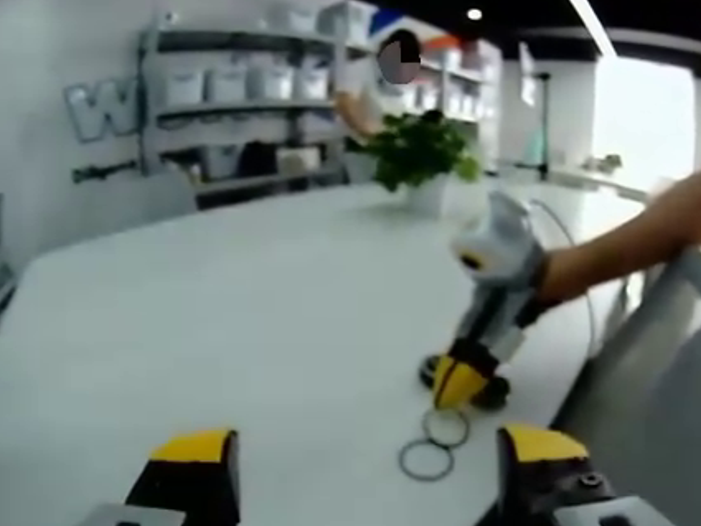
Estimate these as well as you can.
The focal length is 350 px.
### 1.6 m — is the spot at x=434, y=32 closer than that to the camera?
no

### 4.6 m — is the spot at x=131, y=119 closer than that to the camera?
yes

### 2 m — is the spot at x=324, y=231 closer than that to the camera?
yes

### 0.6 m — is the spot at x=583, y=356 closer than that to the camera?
yes

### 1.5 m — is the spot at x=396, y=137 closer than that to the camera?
yes

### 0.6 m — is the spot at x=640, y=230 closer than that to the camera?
yes

